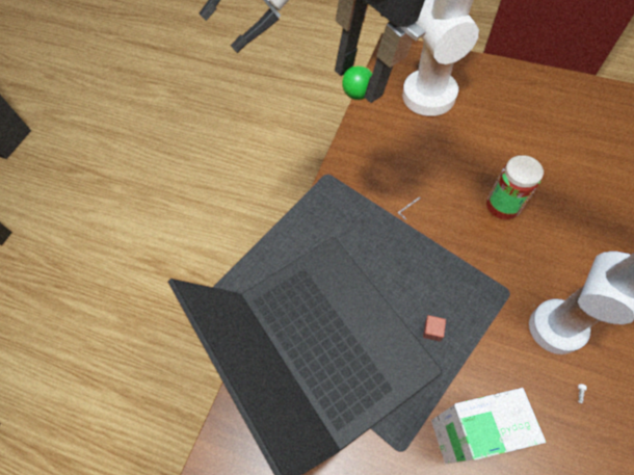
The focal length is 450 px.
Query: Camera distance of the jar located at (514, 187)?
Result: 79 centimetres
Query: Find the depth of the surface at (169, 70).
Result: 221 centimetres
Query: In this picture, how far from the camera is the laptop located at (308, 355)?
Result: 76 centimetres
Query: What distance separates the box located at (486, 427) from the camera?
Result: 55 centimetres
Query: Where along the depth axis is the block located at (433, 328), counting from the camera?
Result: 75 centimetres
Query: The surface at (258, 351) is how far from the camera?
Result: 70 centimetres
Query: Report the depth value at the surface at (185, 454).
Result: 137 centimetres
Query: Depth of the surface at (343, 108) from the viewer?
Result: 203 centimetres
